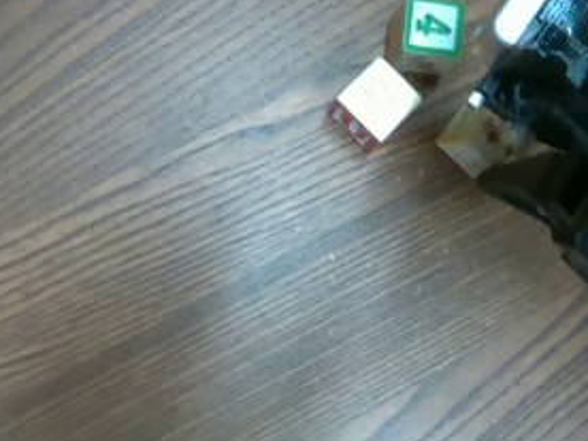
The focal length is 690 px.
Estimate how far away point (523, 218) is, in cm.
36.9
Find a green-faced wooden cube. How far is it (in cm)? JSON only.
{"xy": [429, 24], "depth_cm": 33.6}
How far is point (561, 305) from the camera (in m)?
0.369
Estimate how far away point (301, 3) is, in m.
0.359
